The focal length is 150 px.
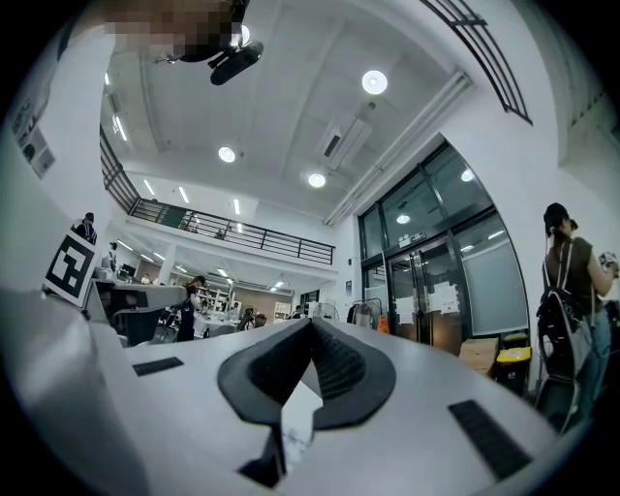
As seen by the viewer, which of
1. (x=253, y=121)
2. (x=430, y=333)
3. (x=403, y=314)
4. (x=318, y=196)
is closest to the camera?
(x=430, y=333)

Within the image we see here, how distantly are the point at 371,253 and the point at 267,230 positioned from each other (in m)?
3.570

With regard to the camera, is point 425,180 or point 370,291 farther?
point 370,291

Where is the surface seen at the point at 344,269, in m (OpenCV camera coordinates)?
(1.058, 0.797, 4.832)

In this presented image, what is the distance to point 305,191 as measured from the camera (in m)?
6.277

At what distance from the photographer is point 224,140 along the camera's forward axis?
4186mm

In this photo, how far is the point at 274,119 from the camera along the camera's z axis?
3642 mm

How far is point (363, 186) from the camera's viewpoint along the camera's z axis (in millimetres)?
4252

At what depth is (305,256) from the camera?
5.367 metres

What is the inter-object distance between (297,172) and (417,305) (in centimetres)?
577.4

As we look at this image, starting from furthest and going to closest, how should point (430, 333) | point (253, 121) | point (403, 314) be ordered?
point (253, 121), point (403, 314), point (430, 333)

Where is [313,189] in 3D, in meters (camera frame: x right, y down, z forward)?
(0.010, -2.399, 5.894)

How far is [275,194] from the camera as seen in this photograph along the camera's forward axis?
5.730m

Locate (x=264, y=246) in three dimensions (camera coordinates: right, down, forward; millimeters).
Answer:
(-1682, 9, 4937)

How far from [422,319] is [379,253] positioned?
1.998 meters

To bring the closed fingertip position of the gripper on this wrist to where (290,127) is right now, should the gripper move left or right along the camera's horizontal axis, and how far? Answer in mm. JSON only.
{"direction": "left", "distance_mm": 728}

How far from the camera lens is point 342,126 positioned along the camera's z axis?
124.16 inches

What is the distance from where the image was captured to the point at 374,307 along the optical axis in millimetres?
3250

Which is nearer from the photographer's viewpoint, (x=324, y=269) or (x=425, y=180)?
(x=425, y=180)

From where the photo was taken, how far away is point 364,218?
5.096 metres

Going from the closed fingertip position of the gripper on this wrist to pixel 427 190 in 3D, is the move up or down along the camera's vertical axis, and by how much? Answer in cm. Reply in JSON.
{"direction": "up", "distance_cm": 136.9}

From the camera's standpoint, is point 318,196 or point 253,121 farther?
point 318,196

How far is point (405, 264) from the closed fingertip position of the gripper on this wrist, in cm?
360.1

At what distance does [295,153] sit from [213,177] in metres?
3.455

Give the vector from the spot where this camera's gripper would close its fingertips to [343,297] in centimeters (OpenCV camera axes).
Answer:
(97.5, 160.1, 435.7)

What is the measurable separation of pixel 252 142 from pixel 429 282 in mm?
6562

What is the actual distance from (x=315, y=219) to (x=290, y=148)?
296.1 cm
